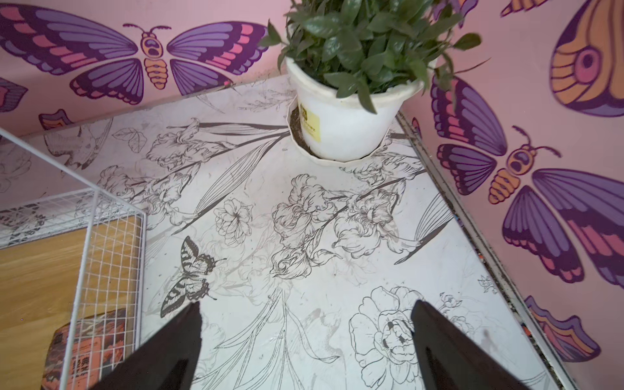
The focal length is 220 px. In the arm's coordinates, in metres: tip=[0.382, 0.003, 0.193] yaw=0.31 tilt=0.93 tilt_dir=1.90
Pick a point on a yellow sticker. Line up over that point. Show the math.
Yellow sticker: at (308, 118)
Spot straight below the gripper: (311, 311)
Gap right in the picture ≈ -0.002 m
Gap up in the picture ≈ 0.206 m
Picture right, in the arm's axes = (cos(yaw), sin(yaw)) = (cos(0.31), sin(0.31)) = (0.952, 0.305)
Picture up, in the arm's axes = (-sin(yaw), cos(yaw)) = (-0.305, 0.952)
Move = gap right × picture right + gap up × picture up = -0.002 × (0.952, 0.305) + 0.206 × (-0.305, 0.952) = (-0.065, 0.196) m
Goal = tip + move = (0.382, 0.003) + (-0.065, 0.196) = (0.317, 0.199) m
Length of the move = √((-0.065)² + 0.196²) = 0.206 m
Already lined up (within 0.02 m)? 0.206 ≥ 0.02, so no
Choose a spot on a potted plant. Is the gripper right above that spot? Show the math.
Potted plant: at (367, 47)
Spot straight below the gripper: (311, 311)
Gap right in the picture ≈ 0.052 m
Gap up in the picture ≈ 0.194 m
Picture right, in the arm's axes = (cos(yaw), sin(yaw)) = (cos(0.31), sin(0.31)) = (0.952, 0.305)
Picture up, in the arm's axes = (-sin(yaw), cos(yaw)) = (-0.305, 0.952)
Move = gap right × picture right + gap up × picture up = 0.052 × (0.952, 0.305) + 0.194 × (-0.305, 0.952) = (-0.010, 0.201) m
Goal = tip + move = (0.382, 0.003) + (-0.010, 0.201) = (0.372, 0.204) m
Length of the move = √((-0.010)² + 0.201²) = 0.201 m
Lined up (within 0.02 m)? 0.201 ≥ 0.02, so no
